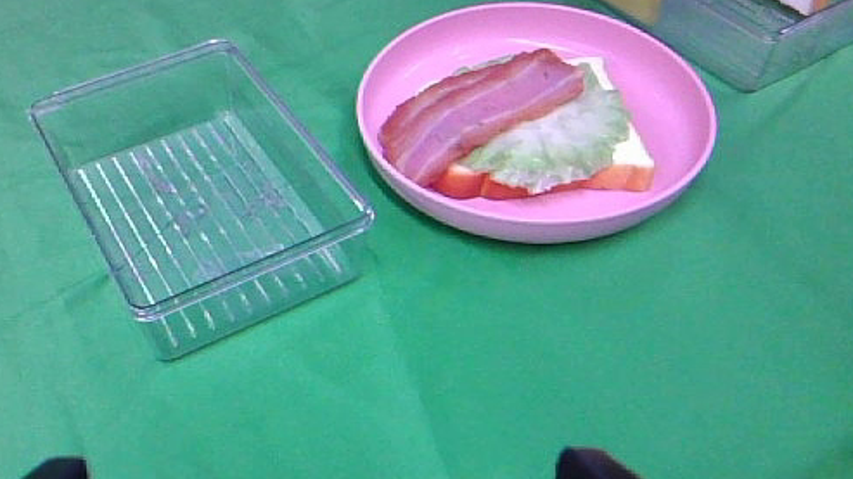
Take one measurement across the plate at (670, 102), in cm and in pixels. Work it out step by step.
Actual span ~ 20.7 cm
Opposite edges: (359, 122), (715, 122)
Span in pixels = 715 - 359 = 356 px
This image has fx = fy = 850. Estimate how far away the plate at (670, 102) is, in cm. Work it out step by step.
Distance = focal length * actual span / span in pixels = 850 * 20.7 / 356 = 49.4 cm
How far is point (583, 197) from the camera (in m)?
0.50
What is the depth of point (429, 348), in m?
0.44
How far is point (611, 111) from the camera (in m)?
0.51
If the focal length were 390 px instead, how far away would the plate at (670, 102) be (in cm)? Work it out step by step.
Distance = focal length * actual span / span in pixels = 390 * 20.7 / 356 = 22.7 cm
